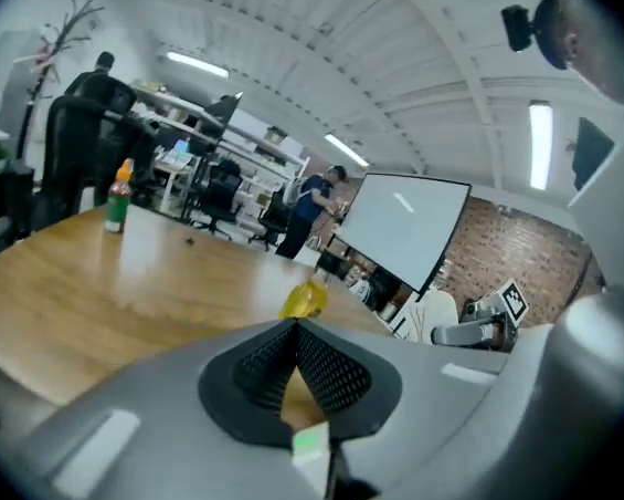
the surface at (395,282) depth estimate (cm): 278.3
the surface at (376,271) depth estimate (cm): 286.7
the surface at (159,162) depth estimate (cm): 152.1
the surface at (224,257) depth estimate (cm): 48.8
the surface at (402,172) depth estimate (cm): 361.5
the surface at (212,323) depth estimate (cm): 26.2
